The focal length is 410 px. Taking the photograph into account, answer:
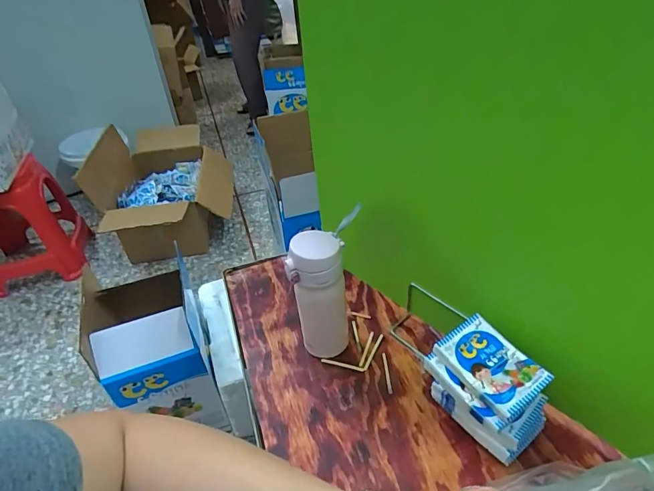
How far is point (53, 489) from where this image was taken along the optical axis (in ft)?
0.803

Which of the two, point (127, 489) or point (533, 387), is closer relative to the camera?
point (127, 489)

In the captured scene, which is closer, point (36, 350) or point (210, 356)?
point (210, 356)

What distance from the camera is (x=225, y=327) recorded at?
1.145 meters

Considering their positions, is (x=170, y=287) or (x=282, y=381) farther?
(x=170, y=287)

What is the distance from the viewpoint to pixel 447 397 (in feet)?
1.602

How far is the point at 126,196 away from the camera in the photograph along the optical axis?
1855 millimetres

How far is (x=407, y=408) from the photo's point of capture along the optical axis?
53.7 centimetres

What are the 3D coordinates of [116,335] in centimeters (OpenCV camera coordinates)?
(-47.8, 20.4, 93.2)

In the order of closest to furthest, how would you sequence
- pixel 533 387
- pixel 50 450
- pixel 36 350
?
pixel 50 450
pixel 533 387
pixel 36 350

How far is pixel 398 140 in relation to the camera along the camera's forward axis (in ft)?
2.926

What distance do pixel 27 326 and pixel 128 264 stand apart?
1.397 feet

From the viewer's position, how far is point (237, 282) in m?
0.744

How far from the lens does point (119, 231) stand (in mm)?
1636

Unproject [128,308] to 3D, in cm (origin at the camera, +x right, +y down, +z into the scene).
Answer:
(-50.6, 16.1, 104.8)

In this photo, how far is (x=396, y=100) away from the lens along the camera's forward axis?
76.3 centimetres

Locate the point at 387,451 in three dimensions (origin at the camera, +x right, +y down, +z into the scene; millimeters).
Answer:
(73, 248, 496)

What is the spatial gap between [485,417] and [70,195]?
226.8 cm

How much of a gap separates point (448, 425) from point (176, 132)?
2.189 m

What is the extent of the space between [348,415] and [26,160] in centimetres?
184.1

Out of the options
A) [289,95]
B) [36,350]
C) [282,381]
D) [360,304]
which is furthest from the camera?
[289,95]

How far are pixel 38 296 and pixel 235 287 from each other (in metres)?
1.394

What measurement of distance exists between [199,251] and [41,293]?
0.661 metres
